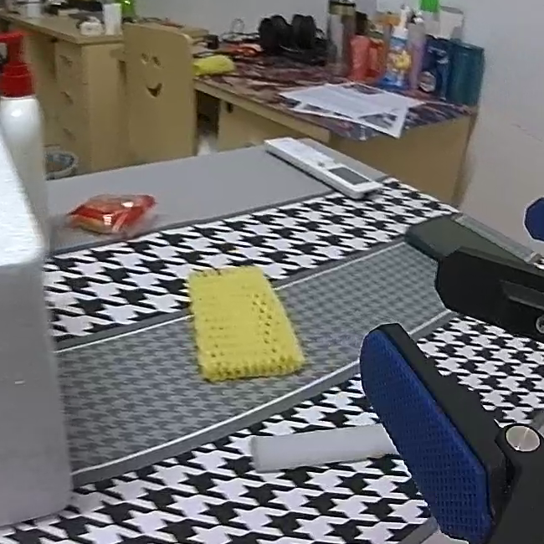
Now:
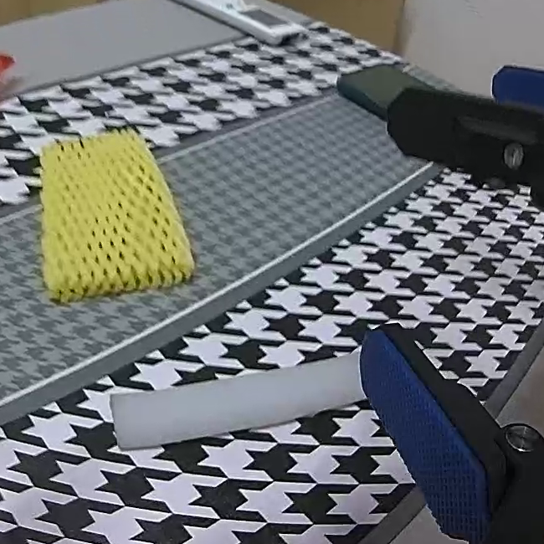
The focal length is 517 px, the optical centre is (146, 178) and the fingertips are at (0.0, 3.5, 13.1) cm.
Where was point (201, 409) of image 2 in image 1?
[307, 449]
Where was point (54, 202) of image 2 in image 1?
[204, 313]
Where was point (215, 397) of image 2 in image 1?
[317, 442]
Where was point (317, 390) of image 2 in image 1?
[383, 440]
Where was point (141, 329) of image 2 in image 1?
[266, 401]
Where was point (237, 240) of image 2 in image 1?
[330, 347]
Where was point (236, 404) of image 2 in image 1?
[330, 447]
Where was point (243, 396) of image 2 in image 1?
[335, 442]
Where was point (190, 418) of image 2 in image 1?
[300, 454]
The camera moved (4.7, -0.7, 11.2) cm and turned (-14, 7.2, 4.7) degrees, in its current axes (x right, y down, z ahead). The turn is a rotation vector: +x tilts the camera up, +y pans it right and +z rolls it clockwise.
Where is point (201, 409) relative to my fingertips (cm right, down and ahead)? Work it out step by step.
Match in image 1: (307, 449)
Lens distortion: too large to triangulate
Estimated depth ≈ 17.7 cm
Right of the camera ≈ 2.0 cm
Down from the camera ≈ 8.6 cm
From the fingertips = (right, down, depth) - fingertips = (2.0, 8.6, 17.7) - (0.0, 3.5, 13.1) = (2.0, 5.1, 4.6) cm
Between the fingers? no
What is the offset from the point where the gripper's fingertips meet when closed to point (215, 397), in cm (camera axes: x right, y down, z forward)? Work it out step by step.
Match in image 1: (317, 442)
Lens distortion: too large to triangulate
Estimated depth ≈ 18.2 cm
Right of the camera ≈ 2.6 cm
Down from the camera ≈ 8.3 cm
From the fingertips = (right, down, depth) - fingertips = (2.6, 8.3, 18.2) - (0.0, 3.5, 13.1) = (2.6, 4.8, 5.1) cm
Between the fingers? no
